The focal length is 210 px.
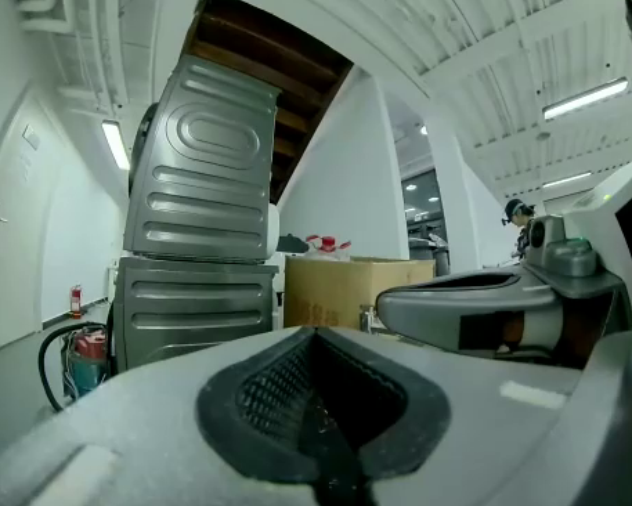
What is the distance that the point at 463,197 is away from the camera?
4.973 ft

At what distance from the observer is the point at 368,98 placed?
1.310 m

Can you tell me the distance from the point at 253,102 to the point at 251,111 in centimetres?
5.0

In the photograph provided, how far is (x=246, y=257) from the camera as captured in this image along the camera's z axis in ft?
2.235

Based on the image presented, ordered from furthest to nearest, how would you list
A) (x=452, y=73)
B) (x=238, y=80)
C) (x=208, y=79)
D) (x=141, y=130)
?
(x=452, y=73) → (x=238, y=80) → (x=208, y=79) → (x=141, y=130)

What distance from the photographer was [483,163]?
2874mm

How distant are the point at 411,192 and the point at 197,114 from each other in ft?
20.805

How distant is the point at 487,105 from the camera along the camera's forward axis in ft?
5.375

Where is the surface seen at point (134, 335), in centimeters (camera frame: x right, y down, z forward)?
(-50.0, 24.6, 46.0)

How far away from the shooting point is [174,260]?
54.8 centimetres

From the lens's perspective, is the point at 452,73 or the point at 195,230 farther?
the point at 452,73

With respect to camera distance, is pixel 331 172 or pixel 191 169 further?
pixel 331 172

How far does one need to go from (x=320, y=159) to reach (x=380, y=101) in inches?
28.15

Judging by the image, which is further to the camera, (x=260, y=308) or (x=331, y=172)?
(x=331, y=172)

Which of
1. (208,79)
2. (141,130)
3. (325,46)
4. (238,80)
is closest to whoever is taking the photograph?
(141,130)

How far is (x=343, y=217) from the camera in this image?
151.2cm

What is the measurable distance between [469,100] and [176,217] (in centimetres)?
283.0

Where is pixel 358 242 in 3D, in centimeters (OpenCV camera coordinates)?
(29.0, -6.8, 139.4)

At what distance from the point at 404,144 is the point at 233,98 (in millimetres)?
4841

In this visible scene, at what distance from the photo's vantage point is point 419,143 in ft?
13.762

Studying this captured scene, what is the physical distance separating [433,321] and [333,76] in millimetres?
1873

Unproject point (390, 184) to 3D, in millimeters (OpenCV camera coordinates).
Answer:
(463, -415, 1198)

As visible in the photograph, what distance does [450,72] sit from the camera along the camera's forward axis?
1.240m
